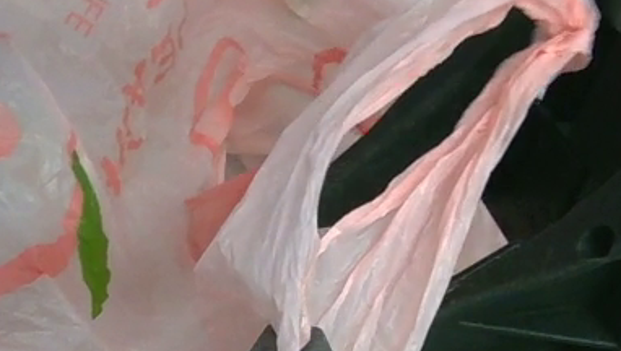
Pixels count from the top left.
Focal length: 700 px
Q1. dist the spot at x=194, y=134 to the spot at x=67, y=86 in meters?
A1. 0.048

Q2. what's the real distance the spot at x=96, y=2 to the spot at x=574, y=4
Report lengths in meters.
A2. 0.167

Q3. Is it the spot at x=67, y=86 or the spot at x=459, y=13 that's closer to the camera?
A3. spot at x=459, y=13

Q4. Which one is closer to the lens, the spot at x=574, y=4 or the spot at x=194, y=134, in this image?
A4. spot at x=574, y=4

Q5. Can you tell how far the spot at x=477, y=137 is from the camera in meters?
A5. 0.172

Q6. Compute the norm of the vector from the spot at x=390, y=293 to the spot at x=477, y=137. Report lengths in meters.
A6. 0.044

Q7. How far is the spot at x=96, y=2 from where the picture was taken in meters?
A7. 0.263

